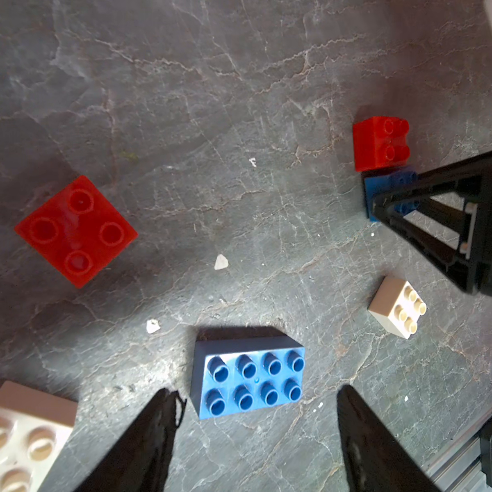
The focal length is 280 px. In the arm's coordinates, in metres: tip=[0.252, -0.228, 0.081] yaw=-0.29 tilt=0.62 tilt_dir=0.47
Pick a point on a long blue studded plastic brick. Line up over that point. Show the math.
Long blue studded plastic brick: pixel (246, 371)
Spot straight below the gripper: (199, 334)
Offset right in the picture ≈ 0.021 m
Offset up in the picture ≈ -0.017 m
Picture right, in the arm's axes = (cos(yaw), sin(yaw)) = (cos(-0.29), sin(-0.29)) = (0.958, -0.286)
Picture up, in the arm's axes = (-sin(yaw), cos(yaw)) = (0.286, 0.958)
Move = offset right * picture right + offset up * picture up = 0.021 * (0.958, -0.286) + (-0.017) * (0.286, 0.958) = (0.015, -0.022) m
New position = tip + move = (0.252, -0.228) + (0.015, -0.022) = (0.267, -0.250) m
Distance to move = sqrt(0.015^2 + (-0.022)^2) = 0.027 m
Already lined up (within 0.02 m)? 0.027 >= 0.02, so no
